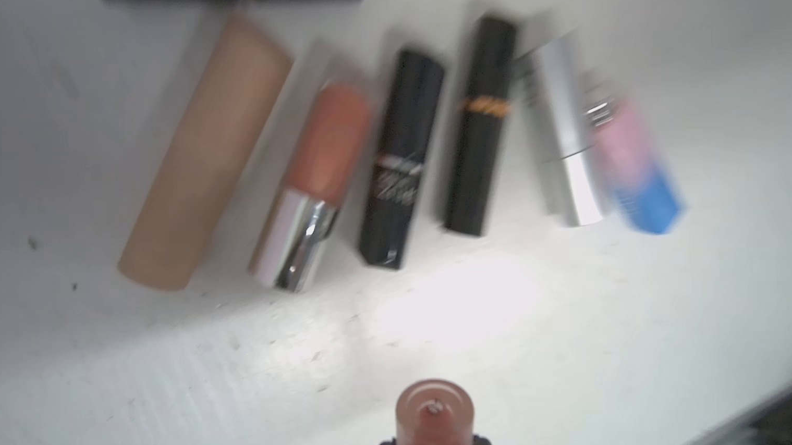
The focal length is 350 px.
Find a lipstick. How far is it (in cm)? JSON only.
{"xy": [408, 121], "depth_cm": 13.0}
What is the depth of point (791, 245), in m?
0.256
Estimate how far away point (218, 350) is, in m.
0.140
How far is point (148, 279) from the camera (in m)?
0.117
